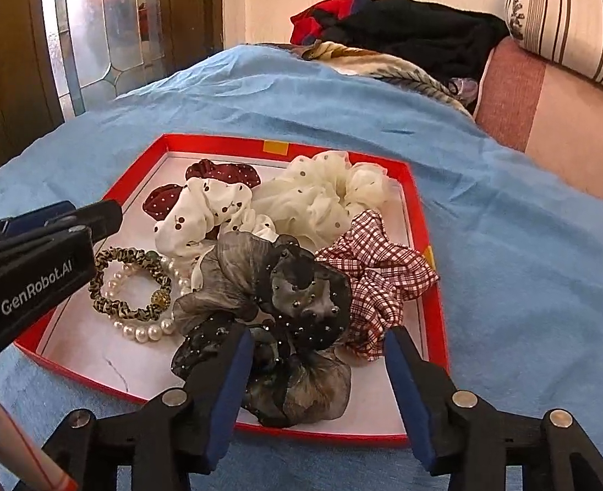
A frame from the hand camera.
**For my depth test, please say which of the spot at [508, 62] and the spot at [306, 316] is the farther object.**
spot at [508, 62]

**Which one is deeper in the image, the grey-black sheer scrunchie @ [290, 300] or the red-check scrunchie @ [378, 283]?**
red-check scrunchie

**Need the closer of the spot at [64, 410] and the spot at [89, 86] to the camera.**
spot at [64, 410]

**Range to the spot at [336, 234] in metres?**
0.246

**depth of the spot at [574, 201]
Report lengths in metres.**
0.359

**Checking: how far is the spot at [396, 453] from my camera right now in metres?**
0.155

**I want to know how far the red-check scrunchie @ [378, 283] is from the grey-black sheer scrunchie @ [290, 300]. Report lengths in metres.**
0.069

